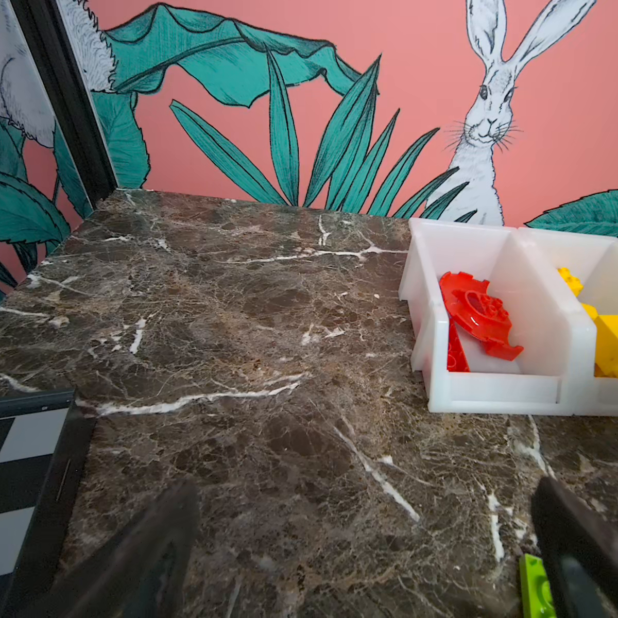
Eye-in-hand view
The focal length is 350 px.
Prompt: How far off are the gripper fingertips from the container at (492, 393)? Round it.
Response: approx. 0.20 metres

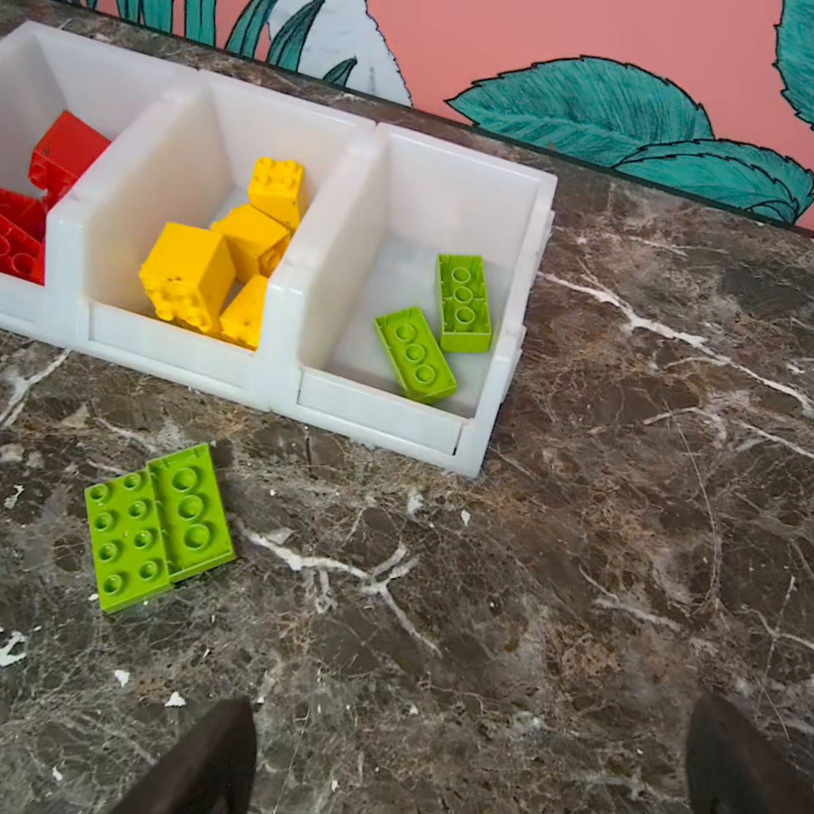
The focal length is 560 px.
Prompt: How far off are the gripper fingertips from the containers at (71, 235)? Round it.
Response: approx. 0.31 metres

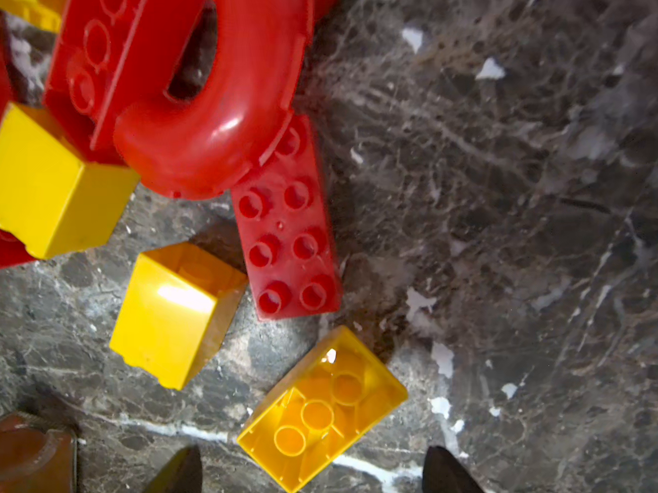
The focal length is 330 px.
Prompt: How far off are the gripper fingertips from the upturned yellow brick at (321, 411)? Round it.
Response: approx. 0.03 metres

